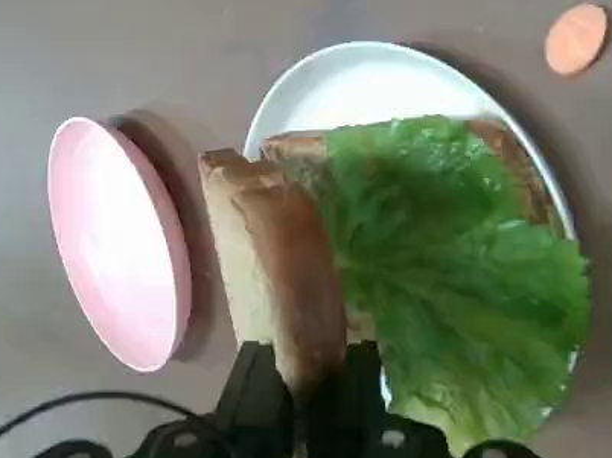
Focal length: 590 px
Q: If the photo were rotated a quarter turn counterclockwise, would the green lettuce leaf end up nearer the top or bottom?
A: Top
Q: If the green lettuce leaf had to be moved to sit on the centre marker, should it go left or right?
A: Left
